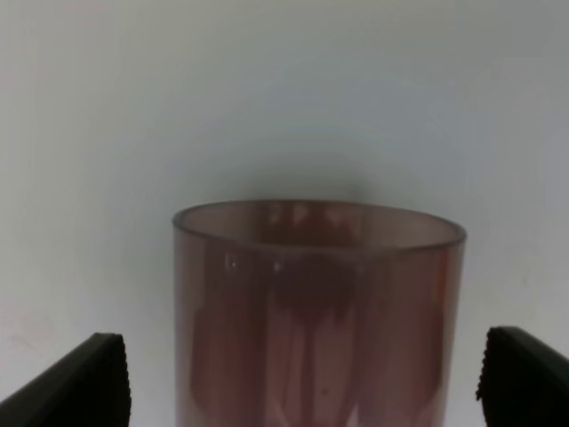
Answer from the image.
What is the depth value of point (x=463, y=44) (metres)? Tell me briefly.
The depth at point (x=463, y=44) is 0.169 m.
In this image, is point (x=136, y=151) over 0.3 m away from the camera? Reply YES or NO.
NO
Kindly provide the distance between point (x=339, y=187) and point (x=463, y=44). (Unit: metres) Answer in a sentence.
The direct distance between point (x=339, y=187) and point (x=463, y=44) works out to 0.058 m.
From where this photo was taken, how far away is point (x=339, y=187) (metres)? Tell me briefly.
The range from the camera to point (x=339, y=187) is 0.171 m.
